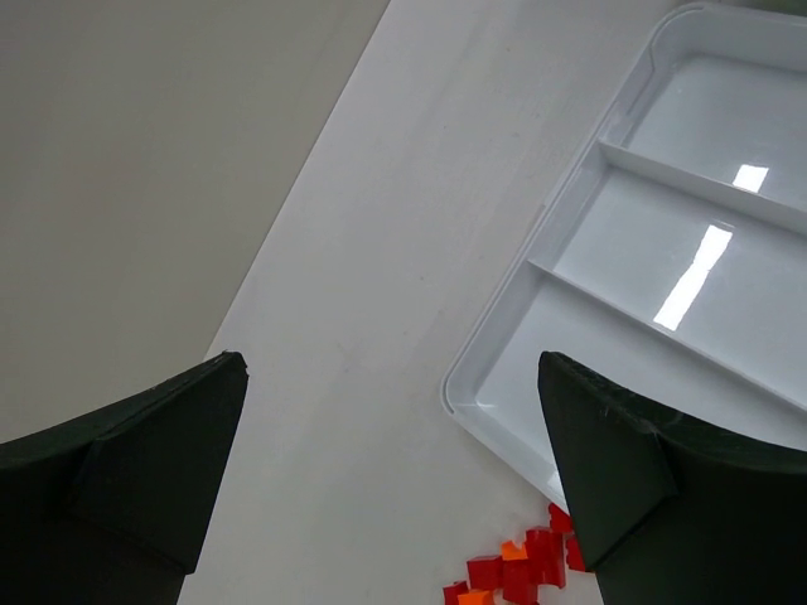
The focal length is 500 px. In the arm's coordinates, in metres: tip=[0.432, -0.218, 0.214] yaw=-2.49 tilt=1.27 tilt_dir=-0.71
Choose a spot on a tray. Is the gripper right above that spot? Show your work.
Tray: at (660, 270)
Going straight down, the gripper lands at: (577, 415)
Offset right in the picture ≈ 0.059 m
Offset up in the picture ≈ 0.079 m
Picture right, in the arm's axes = (cos(yaw), sin(yaw)) = (cos(-2.49), sin(-2.49)) = (-0.795, -0.606)
Picture up, in the arm's axes = (-sin(yaw), cos(yaw)) = (0.606, -0.795)
Move = offset right × picture right + offset up × picture up = 0.059 × (-0.795, -0.606) + 0.079 × (0.606, -0.795) = (0.001, -0.099) m
Goal = tip + move = (0.432, -0.218) + (0.001, -0.099) = (0.433, -0.317) m
Length of the move = √(0.001² + (-0.099)²) = 0.099 m
Lined up (within 0.02 m)? 0.099 ≥ 0.02, so no
